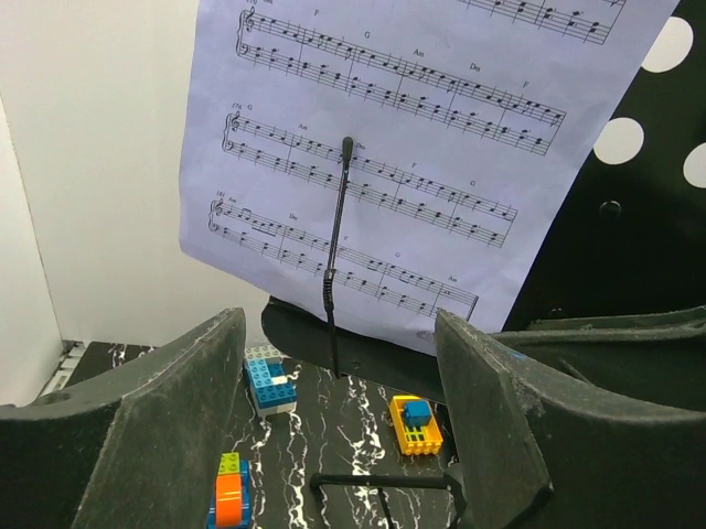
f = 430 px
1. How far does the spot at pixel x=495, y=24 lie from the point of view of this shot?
19.6 centimetres
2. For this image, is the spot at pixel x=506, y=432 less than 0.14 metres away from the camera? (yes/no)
yes
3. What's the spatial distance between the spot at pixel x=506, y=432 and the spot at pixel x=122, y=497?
7.0 centimetres
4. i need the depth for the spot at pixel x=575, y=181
21.5 centimetres
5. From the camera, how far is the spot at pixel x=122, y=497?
6.9 centimetres
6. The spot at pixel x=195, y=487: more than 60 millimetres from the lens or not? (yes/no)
yes
